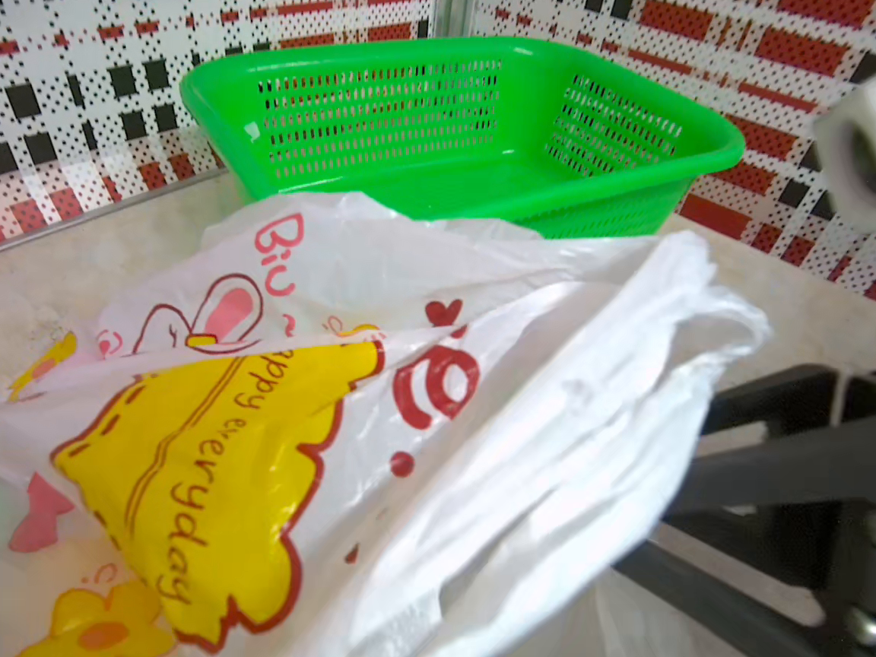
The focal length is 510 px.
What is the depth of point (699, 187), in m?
0.554
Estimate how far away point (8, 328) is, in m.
0.326
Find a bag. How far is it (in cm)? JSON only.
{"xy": [307, 475], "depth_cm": 11.2}
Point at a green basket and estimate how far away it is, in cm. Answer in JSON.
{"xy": [515, 130], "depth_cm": 53.5}
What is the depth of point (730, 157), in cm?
35.5
